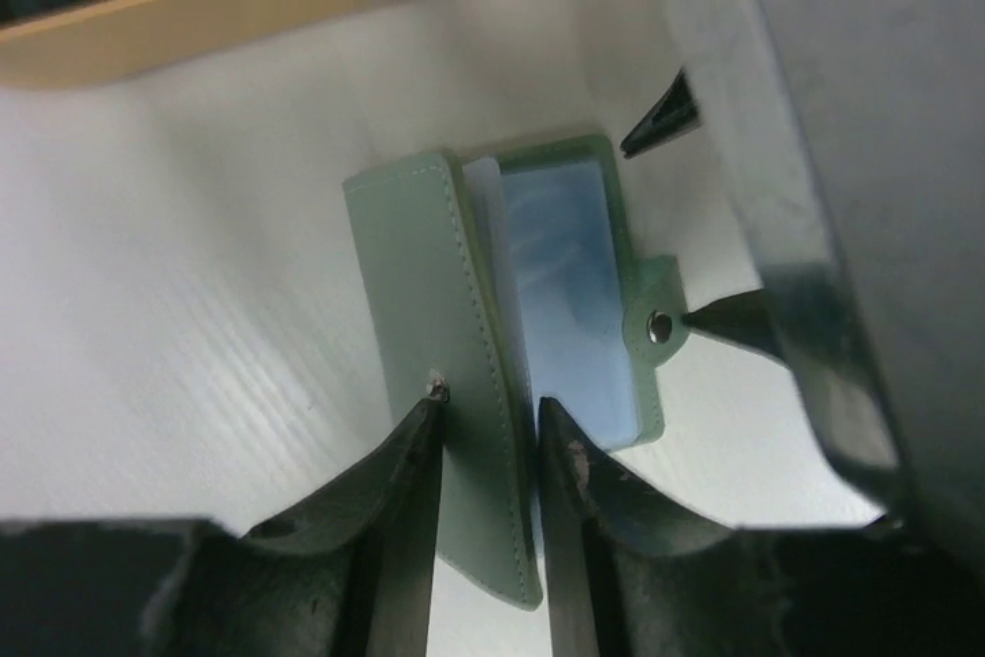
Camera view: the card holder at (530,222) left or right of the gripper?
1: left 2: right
2

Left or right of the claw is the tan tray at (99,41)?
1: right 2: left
2

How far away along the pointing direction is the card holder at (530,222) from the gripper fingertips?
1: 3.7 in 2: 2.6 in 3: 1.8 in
2

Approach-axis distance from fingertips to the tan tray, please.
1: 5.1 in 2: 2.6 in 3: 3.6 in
2

